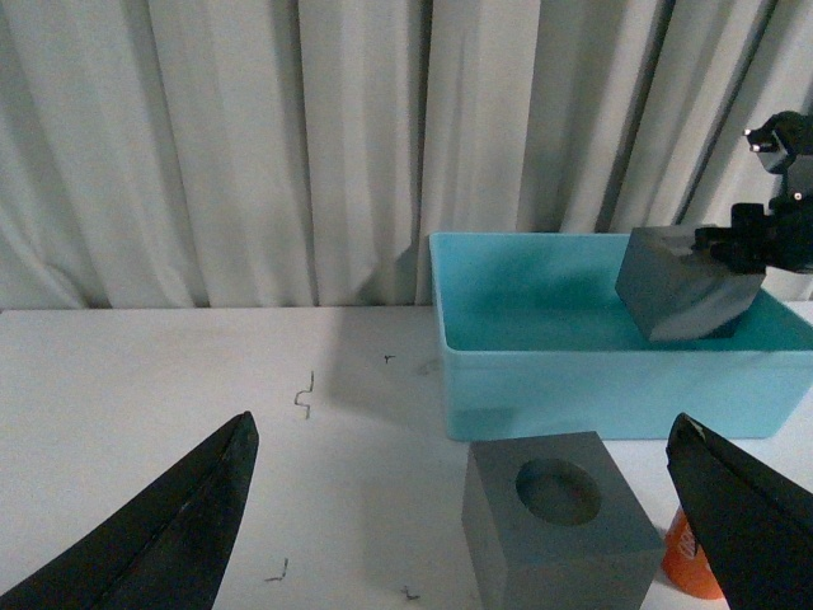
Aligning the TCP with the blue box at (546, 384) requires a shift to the right.
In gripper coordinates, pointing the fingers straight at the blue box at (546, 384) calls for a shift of 0.102 meters right and 0.179 meters down.
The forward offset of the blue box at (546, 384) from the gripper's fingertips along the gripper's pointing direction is 0.240 meters.
